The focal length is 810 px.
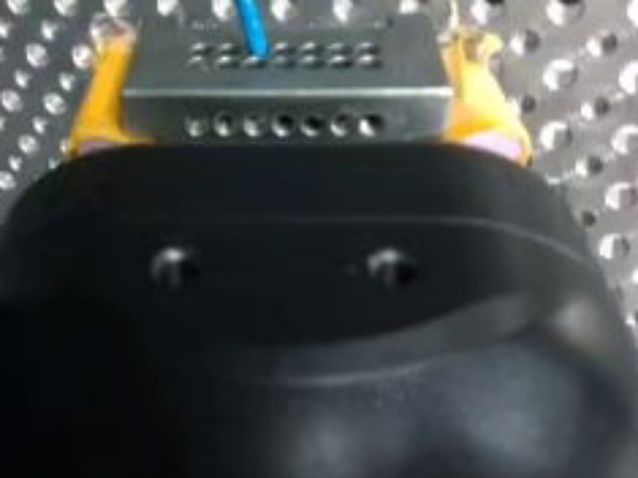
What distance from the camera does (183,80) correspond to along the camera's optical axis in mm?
118

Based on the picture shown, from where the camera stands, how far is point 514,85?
244 millimetres

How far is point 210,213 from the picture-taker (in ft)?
0.27

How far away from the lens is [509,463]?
71mm

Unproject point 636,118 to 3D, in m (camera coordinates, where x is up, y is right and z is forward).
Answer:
(0.035, 0.090, 0.240)

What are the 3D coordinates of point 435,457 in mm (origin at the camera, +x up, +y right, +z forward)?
(-18, 10, 69)

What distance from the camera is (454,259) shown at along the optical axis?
0.08 m

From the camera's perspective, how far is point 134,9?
0.872 feet

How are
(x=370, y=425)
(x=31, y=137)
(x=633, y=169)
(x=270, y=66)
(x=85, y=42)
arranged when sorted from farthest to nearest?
(x=31, y=137) > (x=85, y=42) > (x=633, y=169) > (x=270, y=66) > (x=370, y=425)

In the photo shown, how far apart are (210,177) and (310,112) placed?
0.120 ft

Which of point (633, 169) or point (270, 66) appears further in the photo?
point (633, 169)

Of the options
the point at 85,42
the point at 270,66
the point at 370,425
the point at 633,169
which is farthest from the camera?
the point at 85,42

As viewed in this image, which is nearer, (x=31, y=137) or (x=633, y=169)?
(x=633, y=169)

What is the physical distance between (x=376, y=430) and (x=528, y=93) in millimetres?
195

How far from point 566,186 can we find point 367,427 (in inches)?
8.31

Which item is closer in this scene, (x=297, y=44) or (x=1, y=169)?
(x=297, y=44)

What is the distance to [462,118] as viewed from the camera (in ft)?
0.41

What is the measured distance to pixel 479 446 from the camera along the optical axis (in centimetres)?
7.0

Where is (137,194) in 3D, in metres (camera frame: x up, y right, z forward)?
(0.005, -0.019, 0.084)

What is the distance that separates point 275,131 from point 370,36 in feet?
0.08

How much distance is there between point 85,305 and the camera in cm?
7.2
